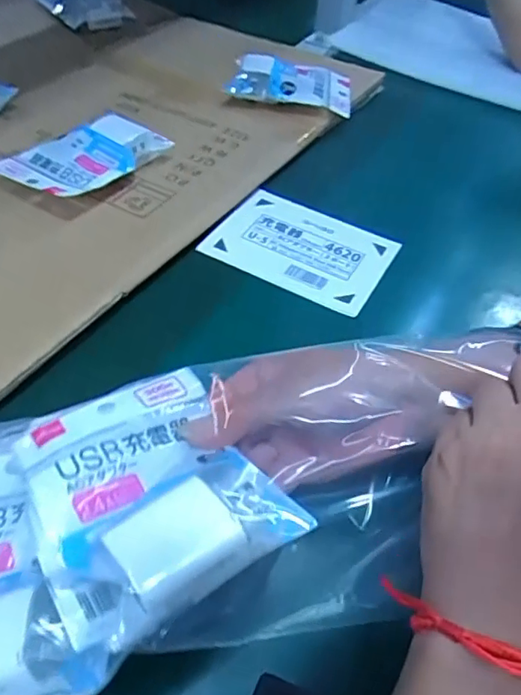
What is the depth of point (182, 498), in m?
0.235
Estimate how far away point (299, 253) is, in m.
0.480
